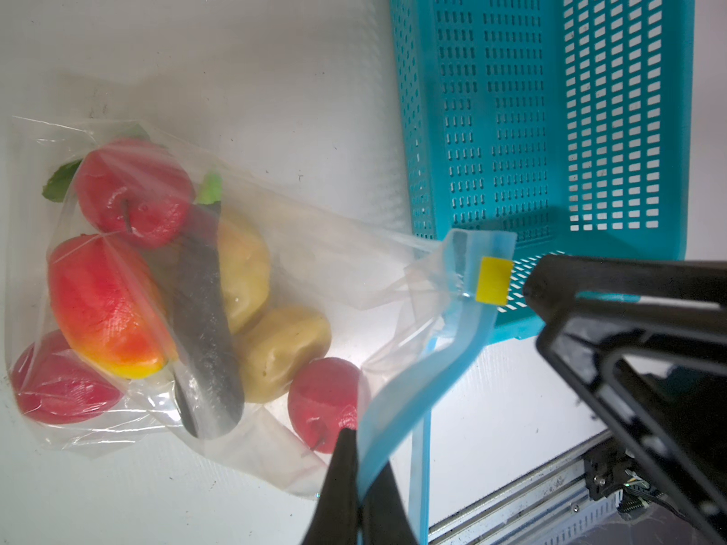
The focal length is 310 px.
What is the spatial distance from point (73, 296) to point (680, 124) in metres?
0.464

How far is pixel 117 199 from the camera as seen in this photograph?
0.563 feet

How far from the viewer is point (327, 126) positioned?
27.4cm

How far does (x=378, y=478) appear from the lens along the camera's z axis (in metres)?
0.072

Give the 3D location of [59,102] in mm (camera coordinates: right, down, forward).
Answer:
(-216, -113, 213)

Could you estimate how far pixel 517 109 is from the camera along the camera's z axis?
0.332 metres

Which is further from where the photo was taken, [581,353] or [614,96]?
[614,96]

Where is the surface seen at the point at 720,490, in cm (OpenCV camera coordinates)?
(8.0, 4.5, 6.8)

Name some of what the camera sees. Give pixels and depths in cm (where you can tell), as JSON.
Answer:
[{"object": "clear zip-top bag", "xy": [311, 264]}, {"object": "dark eggplant", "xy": [203, 330]}, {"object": "orange-red pepper", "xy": [105, 307], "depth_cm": 16.1}, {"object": "light-blue zipper", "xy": [420, 377]}, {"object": "turquoise perforated basket", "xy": [539, 118], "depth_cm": 34.3}]

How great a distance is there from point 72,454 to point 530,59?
55.1 cm

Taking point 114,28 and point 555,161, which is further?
point 555,161

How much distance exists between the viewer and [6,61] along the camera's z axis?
20.2 centimetres

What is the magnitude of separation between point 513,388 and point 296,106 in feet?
1.251

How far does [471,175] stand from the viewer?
0.322m

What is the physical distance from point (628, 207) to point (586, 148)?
0.073 m

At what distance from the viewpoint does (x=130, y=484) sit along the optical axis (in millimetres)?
254

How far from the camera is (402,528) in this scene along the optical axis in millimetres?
60

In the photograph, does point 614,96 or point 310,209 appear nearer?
point 310,209
